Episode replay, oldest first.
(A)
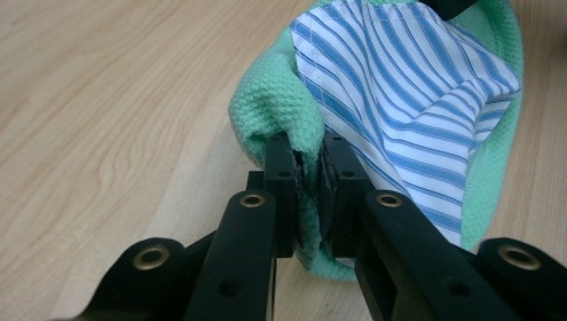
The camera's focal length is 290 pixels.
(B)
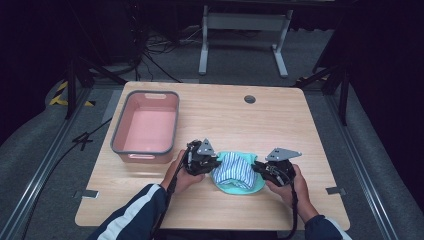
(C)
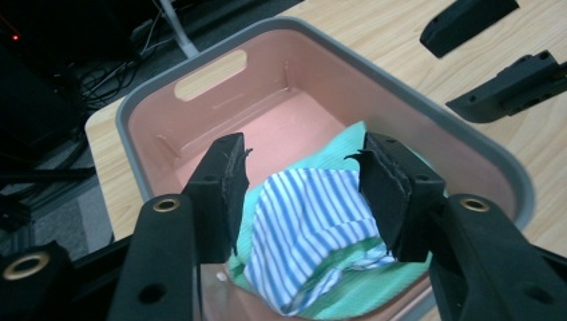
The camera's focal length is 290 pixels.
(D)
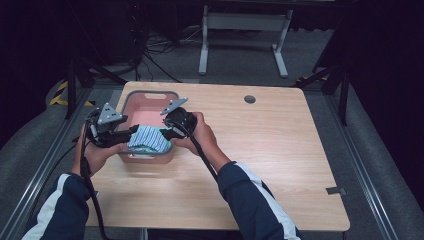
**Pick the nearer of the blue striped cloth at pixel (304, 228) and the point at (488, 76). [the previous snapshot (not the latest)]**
Of the blue striped cloth at pixel (304, 228) and the point at (488, 76), the shallower in depth is the blue striped cloth at pixel (304, 228).

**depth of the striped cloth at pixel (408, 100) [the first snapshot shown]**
The estimated depth of the striped cloth at pixel (408, 100) from the camera is 0.13 metres.

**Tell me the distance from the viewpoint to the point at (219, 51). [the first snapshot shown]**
From where the picture was taken, the point at (219, 51) is about 0.19 metres away.

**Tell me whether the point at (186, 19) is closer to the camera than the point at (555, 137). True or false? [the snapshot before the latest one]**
False.

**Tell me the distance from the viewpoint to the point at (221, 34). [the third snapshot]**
From where the picture was taken, the point at (221, 34) is about 1.70 metres away.

